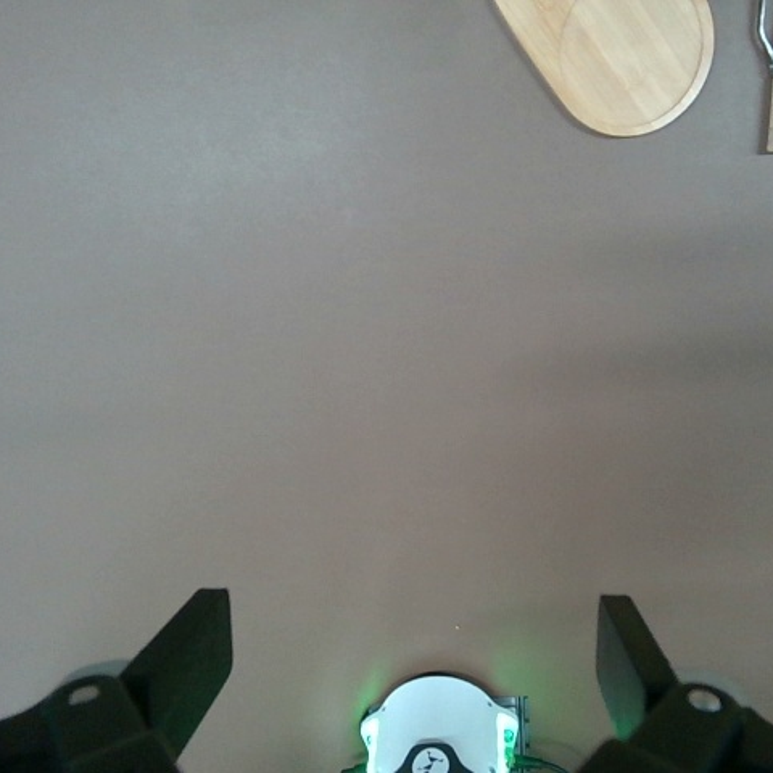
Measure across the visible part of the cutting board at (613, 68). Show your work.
Physical size ≈ 14.5 cm
Opposite edges: (537, 68), (709, 68)
Size in pixels = 709 − 537 = 172 px
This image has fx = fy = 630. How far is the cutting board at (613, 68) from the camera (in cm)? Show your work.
Depth = focal length × physical size ÷ size in pixels = 630 × 14.5 ÷ 172 = 53.1 cm
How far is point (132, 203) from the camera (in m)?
0.570
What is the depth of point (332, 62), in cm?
53.2
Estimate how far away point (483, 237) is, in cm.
57.7
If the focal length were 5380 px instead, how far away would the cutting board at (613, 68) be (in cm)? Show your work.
Depth = focal length × physical size ÷ size in pixels = 5380 × 14.5 ÷ 172 = 453.5 cm
